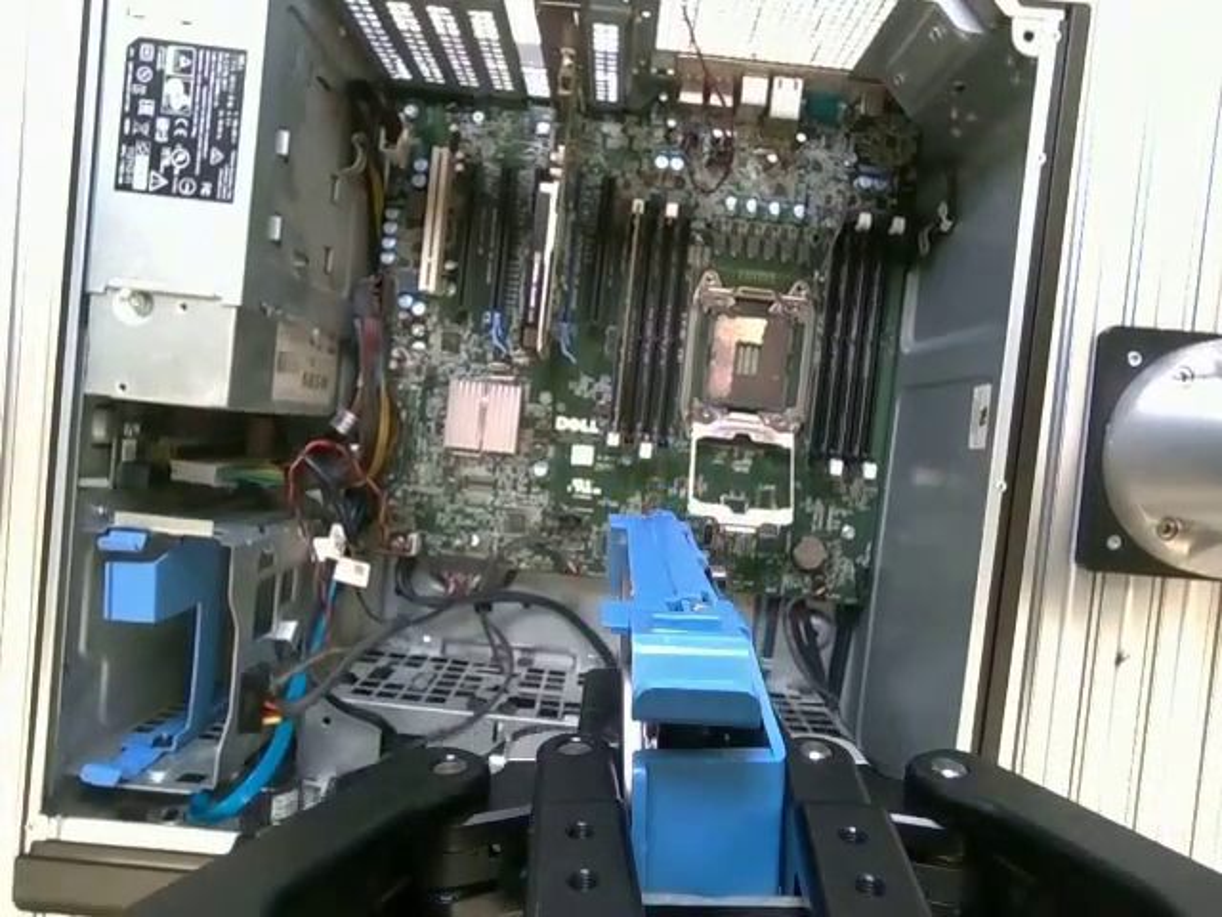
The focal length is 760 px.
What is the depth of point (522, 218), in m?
0.466
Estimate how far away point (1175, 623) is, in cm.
51.1
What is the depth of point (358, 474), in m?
0.416
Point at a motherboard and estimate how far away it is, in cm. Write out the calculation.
Position in the image: (646, 304)
Edge pixels: (395, 311), (891, 359)
Span in the image = √((891 - 395)² + (359 - 311)²) = 498 px
Physical span ≈ 30.8 cm
Depth = focal length × physical span / span in the image = 760 × 30.8 / 498 = 47.0 cm
